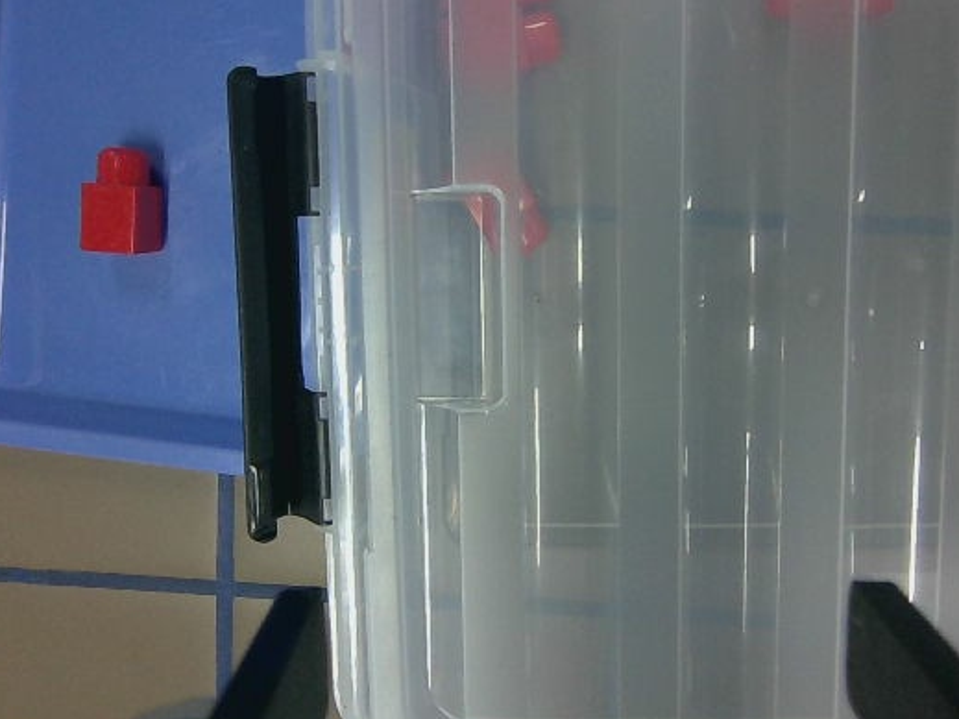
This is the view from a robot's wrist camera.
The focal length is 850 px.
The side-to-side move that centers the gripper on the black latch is 10.1 centimetres to the left.
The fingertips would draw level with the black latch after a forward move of 16.5 centimetres.
